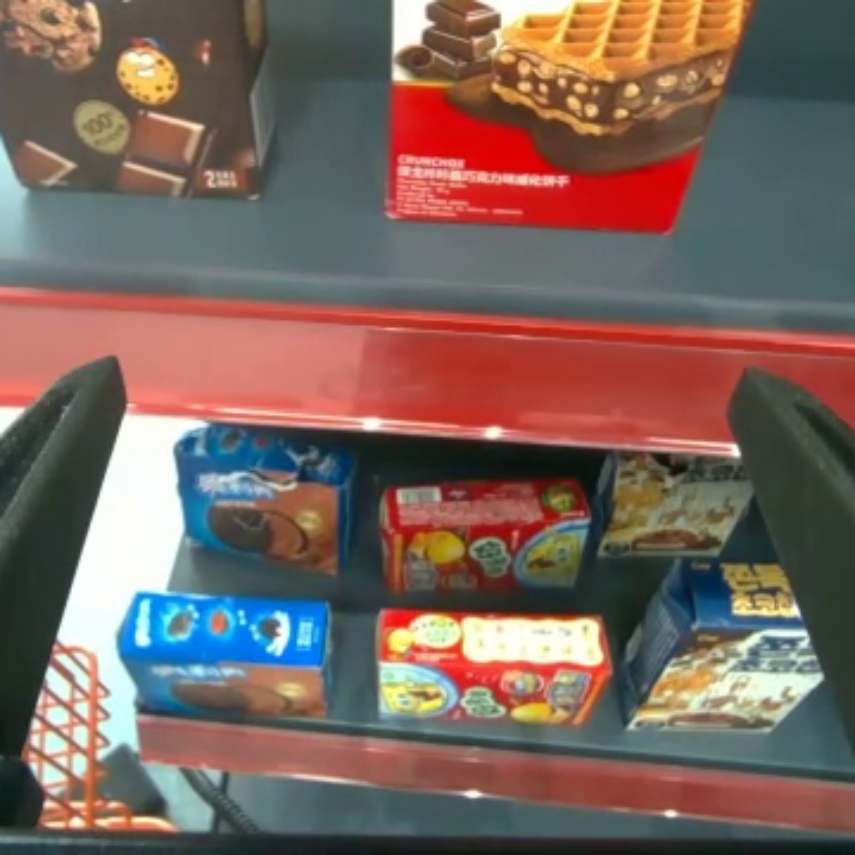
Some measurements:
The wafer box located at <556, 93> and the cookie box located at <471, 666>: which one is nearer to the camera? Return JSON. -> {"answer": "wafer box"}
